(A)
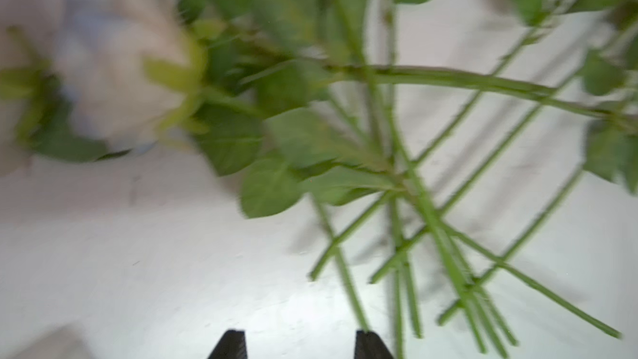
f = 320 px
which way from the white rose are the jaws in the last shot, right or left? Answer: right
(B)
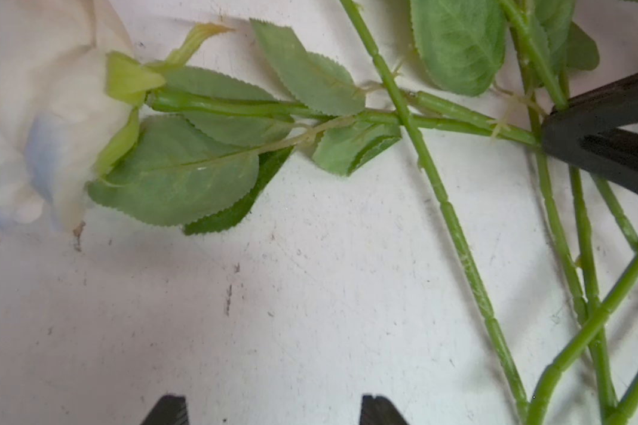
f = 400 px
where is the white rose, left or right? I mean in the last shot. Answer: left
